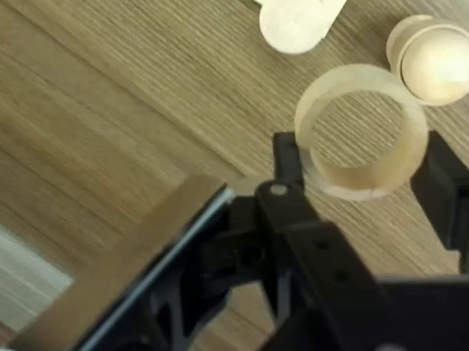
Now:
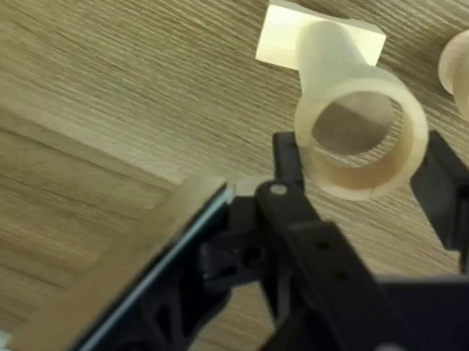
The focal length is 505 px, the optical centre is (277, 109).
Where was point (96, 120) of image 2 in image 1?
[89, 16]
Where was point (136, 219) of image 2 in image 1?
[100, 115]
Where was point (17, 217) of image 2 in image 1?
out of view
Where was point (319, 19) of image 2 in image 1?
out of view
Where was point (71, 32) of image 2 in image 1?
out of view
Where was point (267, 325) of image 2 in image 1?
hidden
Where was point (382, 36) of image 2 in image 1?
out of view
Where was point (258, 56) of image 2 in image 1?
out of view
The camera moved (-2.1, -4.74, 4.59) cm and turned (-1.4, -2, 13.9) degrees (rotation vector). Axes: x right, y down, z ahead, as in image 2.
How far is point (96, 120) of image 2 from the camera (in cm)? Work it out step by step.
Same point in image 1: (89, 16)
Lens distortion: small
With the camera's turn undone = (89, 16) rotated by (1.4, 2, -13.9) degrees = (90, 50)
Disparity in y = 50 − 120 = -70 px
Pixels from centre = 50 − 109 = -59 px
Depth = (focal length × move down − pixels from centre × move ahead) ÷ disparity = (505 × (-4.74) − (-59) × 4.59) ÷ (-70) = (-2393.7 − (-270.81)) ÷ (-70) = -2122.89 ÷ (-70) = 30.3 cm
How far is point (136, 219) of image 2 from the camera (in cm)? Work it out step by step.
Same point in image 1: (100, 115)
Lens distortion: small
With the camera's turn undone = (100, 115) rotated by (1.4, 2, -13.9) degrees = (125, 142)
Disparity in y = 142 − 219 = -77 px
Pixels from centre = 142 − 109 = 33 px
Depth = (focal length × move down − pixels from centre × move ahead) ÷ disparity = (505 × (-4.74) − 33 × 4.59) ÷ (-77) = (-2393.7 − 151.47) ÷ (-77) = -2545.17 ÷ (-77) = 33.1 cm
